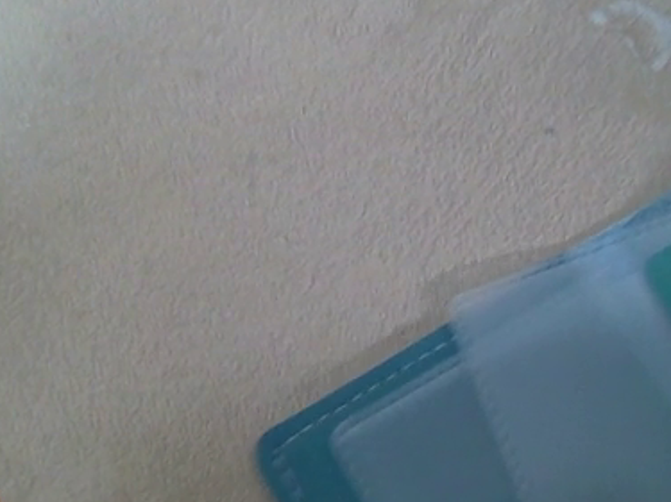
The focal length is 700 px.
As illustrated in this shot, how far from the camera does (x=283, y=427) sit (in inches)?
4.47

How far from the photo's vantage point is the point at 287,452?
0.371ft

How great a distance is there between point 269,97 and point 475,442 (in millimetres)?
67

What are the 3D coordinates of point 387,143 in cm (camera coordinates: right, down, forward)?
(0.9, -1.8, 11.7)

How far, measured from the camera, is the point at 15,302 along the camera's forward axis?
0.404 ft

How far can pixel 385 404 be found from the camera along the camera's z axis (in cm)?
11.1

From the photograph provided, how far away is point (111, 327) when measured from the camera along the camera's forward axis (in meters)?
0.12

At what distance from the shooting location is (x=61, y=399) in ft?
0.39

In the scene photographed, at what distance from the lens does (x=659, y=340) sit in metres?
0.11

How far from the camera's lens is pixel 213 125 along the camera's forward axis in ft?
0.40

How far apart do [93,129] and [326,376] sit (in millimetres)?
60

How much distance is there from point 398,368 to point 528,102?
0.05 meters

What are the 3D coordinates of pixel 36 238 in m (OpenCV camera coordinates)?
(-0.053, -0.002, 0.124)

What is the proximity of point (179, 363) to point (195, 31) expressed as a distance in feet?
0.19

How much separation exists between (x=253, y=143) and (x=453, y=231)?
0.122 ft

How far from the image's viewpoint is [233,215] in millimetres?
119

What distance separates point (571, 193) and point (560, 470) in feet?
0.14

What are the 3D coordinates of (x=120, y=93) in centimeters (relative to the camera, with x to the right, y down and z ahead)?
(-3.8, -2.8, 12.5)
